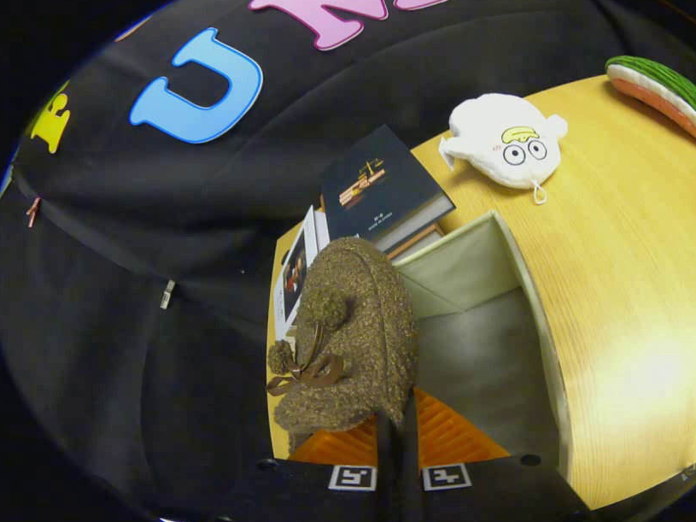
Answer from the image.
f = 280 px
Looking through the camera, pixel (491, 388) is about 256 millimetres away.
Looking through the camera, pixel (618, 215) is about 220 millimetres away.
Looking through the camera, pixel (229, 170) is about 664 millimetres away.
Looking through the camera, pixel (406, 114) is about 577 millimetres away.
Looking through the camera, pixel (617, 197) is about 228 millimetres away.
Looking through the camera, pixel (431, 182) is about 304 millimetres away.
